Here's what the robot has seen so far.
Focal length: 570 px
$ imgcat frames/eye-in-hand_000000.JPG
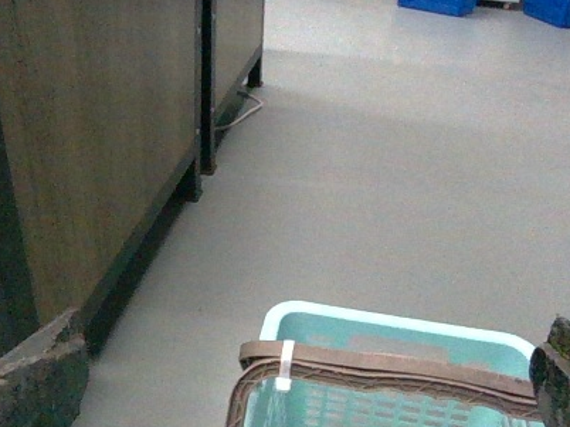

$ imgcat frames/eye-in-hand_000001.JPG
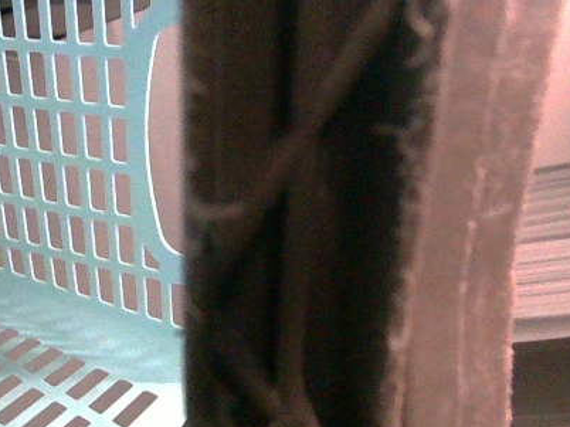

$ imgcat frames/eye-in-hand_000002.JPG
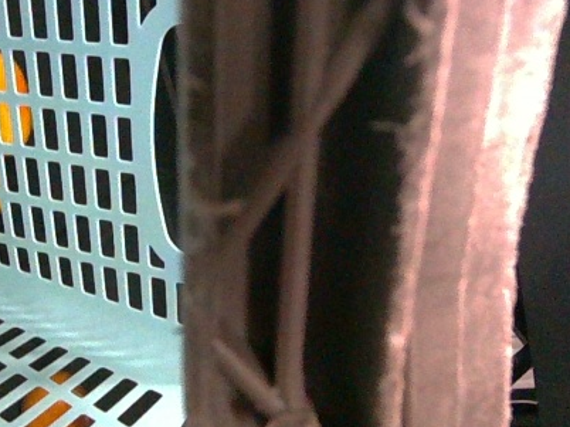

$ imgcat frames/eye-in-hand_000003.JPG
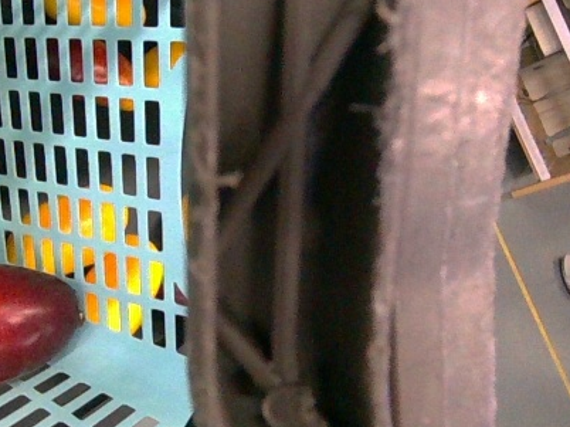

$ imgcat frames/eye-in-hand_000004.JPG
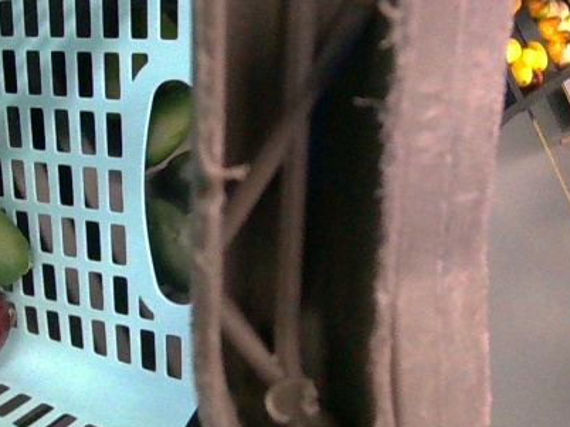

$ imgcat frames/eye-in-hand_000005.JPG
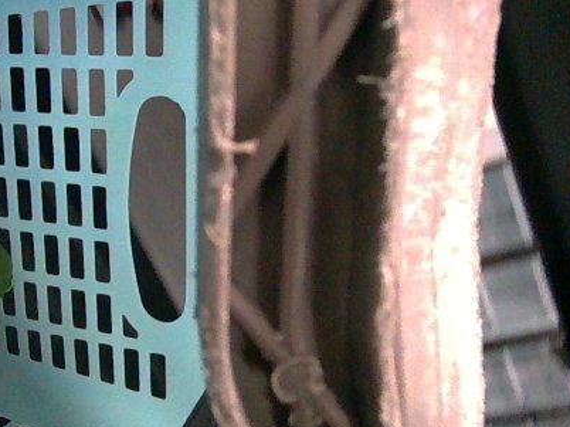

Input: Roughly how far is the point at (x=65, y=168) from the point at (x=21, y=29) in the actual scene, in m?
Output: 0.068 metres
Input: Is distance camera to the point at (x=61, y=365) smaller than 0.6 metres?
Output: yes
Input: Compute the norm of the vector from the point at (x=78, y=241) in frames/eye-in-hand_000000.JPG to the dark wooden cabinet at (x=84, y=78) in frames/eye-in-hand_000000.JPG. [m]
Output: 0.186 metres
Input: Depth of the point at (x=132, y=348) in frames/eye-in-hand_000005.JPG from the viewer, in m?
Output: 0.286 metres
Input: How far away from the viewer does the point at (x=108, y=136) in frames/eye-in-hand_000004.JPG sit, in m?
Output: 0.277 metres
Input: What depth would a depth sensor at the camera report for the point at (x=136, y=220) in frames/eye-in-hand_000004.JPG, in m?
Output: 0.282 metres
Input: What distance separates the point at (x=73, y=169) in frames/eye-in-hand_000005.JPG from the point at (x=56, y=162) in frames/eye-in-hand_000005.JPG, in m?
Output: 0.010 metres
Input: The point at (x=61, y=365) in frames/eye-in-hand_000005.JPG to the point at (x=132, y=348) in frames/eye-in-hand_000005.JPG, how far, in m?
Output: 0.044 metres
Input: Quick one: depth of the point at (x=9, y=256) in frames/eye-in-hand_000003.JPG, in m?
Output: 0.335 metres
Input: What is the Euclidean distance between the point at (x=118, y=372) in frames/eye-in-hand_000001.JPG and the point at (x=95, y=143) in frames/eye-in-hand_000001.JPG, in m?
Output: 0.121 metres
